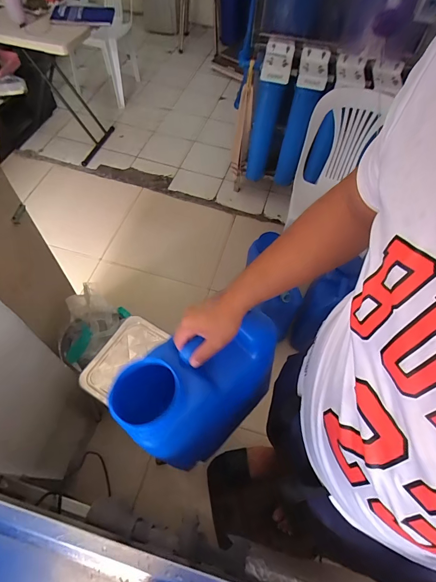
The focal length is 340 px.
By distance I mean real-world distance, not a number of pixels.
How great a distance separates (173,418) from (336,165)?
4.590 ft

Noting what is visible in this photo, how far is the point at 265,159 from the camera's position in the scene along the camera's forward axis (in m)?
1.844

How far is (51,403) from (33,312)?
31.8 centimetres

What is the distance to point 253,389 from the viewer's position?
2.469 ft

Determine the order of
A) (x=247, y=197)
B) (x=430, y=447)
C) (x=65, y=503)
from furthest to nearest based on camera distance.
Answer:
(x=247, y=197)
(x=65, y=503)
(x=430, y=447)

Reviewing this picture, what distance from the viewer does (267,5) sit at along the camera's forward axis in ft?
4.372

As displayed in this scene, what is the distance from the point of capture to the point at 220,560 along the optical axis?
2.656 feet

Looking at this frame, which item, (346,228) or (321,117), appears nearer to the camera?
(346,228)

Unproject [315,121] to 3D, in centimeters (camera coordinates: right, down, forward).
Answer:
(40.5, -70.3, 140.2)

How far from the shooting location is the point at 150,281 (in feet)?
6.025

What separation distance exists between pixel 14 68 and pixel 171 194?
45.47 inches

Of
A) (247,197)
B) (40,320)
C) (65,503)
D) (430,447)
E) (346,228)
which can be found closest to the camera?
(430,447)

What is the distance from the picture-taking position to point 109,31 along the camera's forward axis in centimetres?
198.4

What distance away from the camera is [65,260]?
1816 mm

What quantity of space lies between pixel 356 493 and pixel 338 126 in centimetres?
145.1

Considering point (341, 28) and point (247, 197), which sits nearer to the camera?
point (341, 28)

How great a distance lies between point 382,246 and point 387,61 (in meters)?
1.488

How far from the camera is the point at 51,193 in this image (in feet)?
6.294

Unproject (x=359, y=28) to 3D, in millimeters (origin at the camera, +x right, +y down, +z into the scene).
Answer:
(552, -1023, 1315)

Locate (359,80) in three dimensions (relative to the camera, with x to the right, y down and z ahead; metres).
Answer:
(0.564, -0.838, 1.343)

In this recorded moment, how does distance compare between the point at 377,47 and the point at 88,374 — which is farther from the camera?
the point at 377,47

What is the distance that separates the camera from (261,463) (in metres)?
1.315

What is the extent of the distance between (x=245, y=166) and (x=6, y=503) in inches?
69.31
